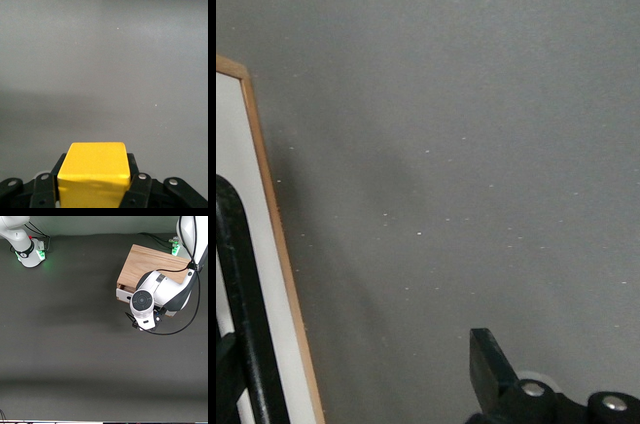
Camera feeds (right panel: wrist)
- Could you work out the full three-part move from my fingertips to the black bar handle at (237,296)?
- 4 centimeters left, 4 centimeters up and 3 centimeters back to reach the black bar handle at (237,296).
